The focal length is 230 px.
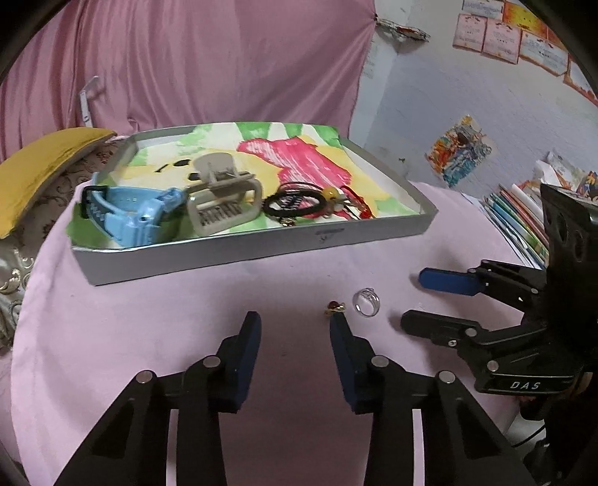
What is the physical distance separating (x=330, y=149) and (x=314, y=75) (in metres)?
1.01

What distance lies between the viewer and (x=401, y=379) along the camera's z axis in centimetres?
6.6

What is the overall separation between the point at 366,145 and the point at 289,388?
1.64 metres

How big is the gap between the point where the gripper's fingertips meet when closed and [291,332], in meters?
0.009

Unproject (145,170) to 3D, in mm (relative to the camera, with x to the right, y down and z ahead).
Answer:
(-181, -109, 220)

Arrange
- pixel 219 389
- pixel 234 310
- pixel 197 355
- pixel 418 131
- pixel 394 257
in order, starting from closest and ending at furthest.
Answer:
pixel 219 389 → pixel 197 355 → pixel 234 310 → pixel 394 257 → pixel 418 131

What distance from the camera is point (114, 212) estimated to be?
10.5 cm

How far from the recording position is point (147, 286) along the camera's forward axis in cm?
12.9

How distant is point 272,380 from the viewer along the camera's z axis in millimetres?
111

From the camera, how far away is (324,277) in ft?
0.55

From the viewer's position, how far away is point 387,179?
296mm

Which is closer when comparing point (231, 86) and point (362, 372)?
point (362, 372)

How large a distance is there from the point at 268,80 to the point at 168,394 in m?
1.29

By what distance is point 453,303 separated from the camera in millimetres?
182

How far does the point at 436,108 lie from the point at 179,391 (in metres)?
1.38

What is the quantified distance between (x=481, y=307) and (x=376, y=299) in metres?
0.15

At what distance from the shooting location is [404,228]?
217 millimetres

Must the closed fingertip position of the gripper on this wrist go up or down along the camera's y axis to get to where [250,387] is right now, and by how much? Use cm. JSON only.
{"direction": "down", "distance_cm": 3.1}

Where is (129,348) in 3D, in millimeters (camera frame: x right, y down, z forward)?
(-94, 50, 99)

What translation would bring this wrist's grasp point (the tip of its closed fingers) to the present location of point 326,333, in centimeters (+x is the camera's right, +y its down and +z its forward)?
(2.0, 1.1, 0.7)

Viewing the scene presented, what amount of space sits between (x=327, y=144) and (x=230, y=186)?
263 mm

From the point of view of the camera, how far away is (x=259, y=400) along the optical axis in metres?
0.10

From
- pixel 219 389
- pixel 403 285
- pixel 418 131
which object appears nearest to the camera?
pixel 219 389

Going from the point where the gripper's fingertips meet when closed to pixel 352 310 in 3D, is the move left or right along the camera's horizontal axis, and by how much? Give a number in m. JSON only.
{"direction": "right", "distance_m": 0.040}

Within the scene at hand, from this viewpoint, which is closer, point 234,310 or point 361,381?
point 361,381

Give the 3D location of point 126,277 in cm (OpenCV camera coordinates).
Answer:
(-11.2, 1.1, 12.3)

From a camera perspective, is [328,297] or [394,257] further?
[394,257]
